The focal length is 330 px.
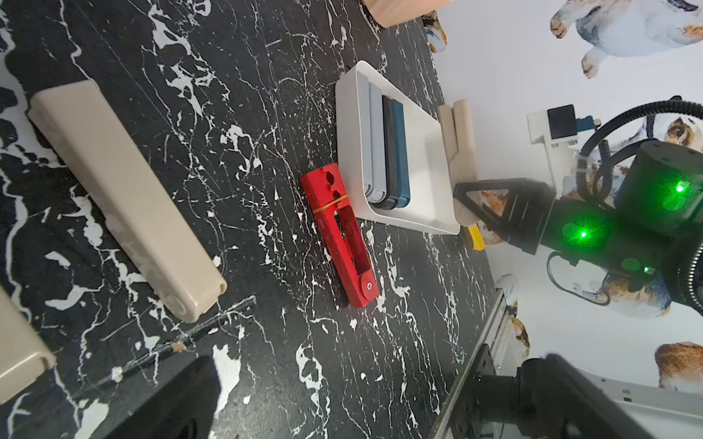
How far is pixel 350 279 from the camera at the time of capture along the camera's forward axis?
1.125 ft

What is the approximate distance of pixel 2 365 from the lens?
0.154 metres

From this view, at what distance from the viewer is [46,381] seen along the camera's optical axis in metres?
0.185

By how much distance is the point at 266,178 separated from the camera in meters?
0.305

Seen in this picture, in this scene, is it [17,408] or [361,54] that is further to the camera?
[361,54]

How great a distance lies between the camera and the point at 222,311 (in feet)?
0.845

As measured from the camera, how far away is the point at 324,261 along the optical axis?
34.4 cm

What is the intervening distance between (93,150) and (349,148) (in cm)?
22.9

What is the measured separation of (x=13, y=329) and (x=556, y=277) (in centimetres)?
83.3

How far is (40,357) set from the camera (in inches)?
6.44

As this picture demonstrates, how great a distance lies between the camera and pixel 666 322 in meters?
0.619

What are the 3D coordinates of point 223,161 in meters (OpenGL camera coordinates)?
(-0.103, 0.045, -0.274)

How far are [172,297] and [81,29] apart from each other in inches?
6.65

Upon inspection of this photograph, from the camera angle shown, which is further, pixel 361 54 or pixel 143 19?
pixel 361 54

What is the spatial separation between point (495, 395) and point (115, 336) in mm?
516

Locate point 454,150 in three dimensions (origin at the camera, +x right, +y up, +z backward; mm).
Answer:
(123, 77, -376)

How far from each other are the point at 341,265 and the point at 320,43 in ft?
0.842

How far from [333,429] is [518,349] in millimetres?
630

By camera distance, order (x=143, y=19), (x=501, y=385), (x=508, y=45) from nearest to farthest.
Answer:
1. (x=143, y=19)
2. (x=501, y=385)
3. (x=508, y=45)

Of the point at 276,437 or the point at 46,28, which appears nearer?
the point at 46,28

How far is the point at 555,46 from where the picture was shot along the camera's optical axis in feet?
2.013

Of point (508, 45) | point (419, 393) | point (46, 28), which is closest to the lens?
point (46, 28)

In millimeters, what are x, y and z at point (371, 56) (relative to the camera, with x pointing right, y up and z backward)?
(32, 240, -492)
